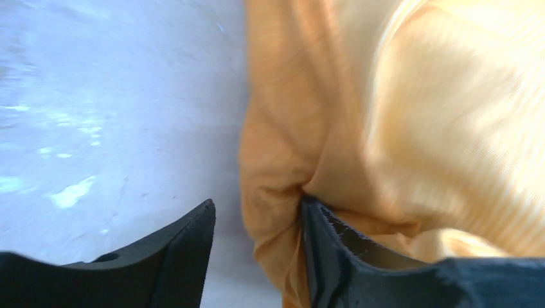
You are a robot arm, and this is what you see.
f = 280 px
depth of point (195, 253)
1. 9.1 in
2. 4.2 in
2.

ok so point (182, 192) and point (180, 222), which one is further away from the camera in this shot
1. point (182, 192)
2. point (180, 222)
1.

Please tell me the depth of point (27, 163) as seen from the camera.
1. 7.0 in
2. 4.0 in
1.

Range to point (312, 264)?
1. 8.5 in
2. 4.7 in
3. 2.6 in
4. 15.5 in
2.

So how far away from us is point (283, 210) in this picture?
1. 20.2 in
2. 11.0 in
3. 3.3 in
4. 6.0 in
4.

